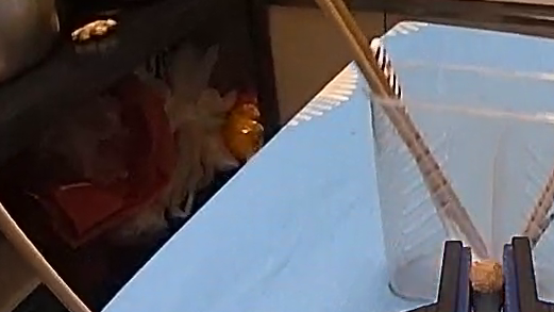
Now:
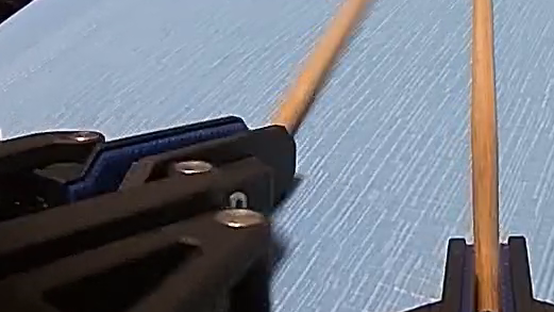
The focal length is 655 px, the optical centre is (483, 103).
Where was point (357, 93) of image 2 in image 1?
out of view
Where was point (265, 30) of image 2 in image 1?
out of view
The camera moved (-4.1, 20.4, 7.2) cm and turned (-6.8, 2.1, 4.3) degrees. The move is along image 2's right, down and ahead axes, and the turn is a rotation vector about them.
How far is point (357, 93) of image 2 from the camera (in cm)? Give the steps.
Same point in image 1: out of view, so can't triangulate
Estimated depth: about 19.5 cm
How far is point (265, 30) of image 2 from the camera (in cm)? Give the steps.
Same point in image 1: out of view, so can't triangulate
Estimated depth: about 23.8 cm
